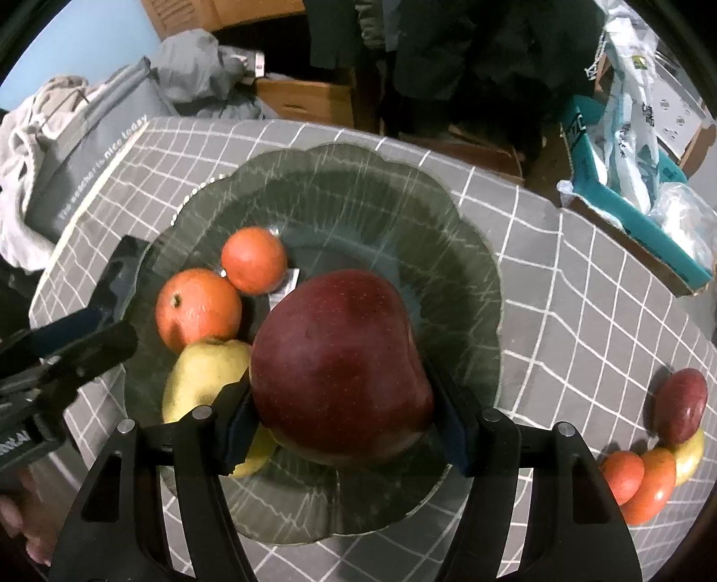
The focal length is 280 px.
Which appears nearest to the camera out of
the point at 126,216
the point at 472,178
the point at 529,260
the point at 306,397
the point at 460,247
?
the point at 306,397

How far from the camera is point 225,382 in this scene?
11.8cm

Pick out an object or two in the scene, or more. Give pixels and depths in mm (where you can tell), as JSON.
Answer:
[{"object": "big red apple", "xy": [341, 372], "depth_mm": 70}, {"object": "dark glass plate", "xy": [471, 278]}, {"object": "teal crate", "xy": [633, 213]}, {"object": "yellow pear", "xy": [202, 376], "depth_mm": 117}]

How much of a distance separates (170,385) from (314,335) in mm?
101

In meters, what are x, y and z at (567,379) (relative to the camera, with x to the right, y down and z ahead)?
(0.142, 0.057, 0.128)

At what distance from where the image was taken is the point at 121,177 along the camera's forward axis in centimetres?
27.8

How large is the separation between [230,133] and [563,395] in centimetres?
37.7

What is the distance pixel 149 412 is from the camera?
0.475ft

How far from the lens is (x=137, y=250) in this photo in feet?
0.751

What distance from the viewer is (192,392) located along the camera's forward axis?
0.112 meters

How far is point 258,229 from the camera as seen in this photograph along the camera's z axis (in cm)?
17.2

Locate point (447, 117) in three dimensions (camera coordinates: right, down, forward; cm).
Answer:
(24.2, -41.5, 54.3)

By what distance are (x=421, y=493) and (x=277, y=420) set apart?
0.069 m

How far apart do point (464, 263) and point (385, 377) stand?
89 millimetres

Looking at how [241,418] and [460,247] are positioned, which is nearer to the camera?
[241,418]

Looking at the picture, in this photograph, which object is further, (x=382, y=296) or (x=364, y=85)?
(x=364, y=85)

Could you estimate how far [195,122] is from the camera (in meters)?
0.270

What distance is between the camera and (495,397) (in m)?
0.092
